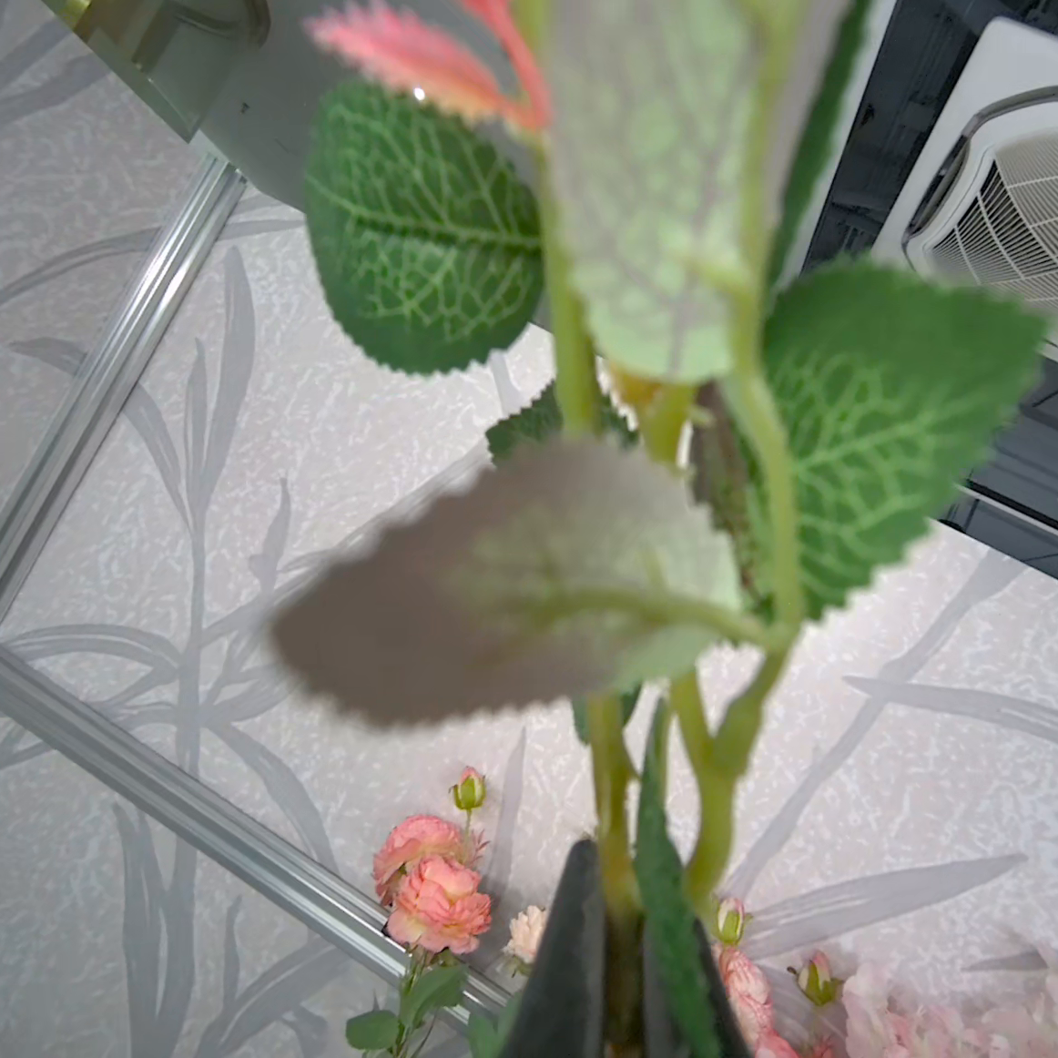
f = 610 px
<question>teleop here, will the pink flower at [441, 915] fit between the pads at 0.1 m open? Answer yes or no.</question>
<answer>Yes.</answer>
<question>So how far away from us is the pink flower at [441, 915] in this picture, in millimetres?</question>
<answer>Close to 451 mm.</answer>
